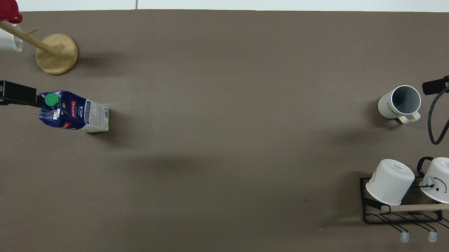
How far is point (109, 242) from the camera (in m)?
0.812
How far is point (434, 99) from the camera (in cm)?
85.8
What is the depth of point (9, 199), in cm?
83.9
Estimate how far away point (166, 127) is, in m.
0.858
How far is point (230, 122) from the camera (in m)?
0.860
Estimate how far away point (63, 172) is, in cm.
83.9
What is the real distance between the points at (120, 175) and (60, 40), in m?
0.465
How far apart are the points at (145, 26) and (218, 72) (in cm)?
27.4
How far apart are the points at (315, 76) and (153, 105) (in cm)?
51.0
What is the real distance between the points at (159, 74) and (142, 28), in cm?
15.7
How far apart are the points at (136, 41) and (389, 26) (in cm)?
79.8
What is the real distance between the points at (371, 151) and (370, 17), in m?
0.426
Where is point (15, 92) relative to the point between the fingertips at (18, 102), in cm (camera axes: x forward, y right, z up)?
-8.2, 6.4, 0.8
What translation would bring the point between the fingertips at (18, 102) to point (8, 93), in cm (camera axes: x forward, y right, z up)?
-9.7, 6.5, 0.6
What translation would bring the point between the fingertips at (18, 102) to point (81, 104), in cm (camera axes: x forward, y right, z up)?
20.6, -0.5, 1.5
